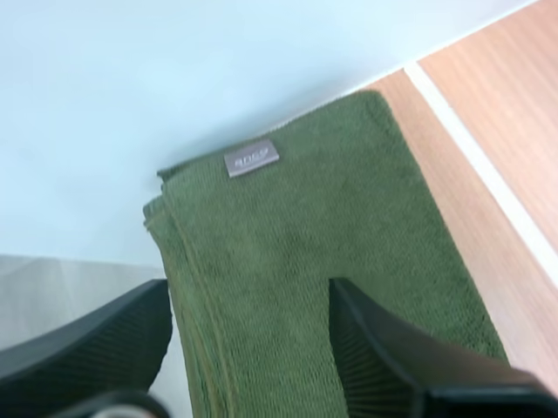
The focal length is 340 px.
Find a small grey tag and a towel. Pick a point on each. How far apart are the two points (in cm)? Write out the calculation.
Small grey tag: pixel (258, 154), depth: about 21.5 cm
Towel: pixel (253, 244), depth: about 19.9 cm
Offset in the image plane: about 5.5 cm
Depth offset = 21.5 - 19.9 = 1.6 cm
Total distance = sqrt(offset in the image plane^2 + depth offset^2) = sqrt(5.5^2 + 1.6^2) = 5.7 cm
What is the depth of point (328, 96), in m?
0.252
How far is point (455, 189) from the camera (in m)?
0.232
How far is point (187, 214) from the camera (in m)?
0.210
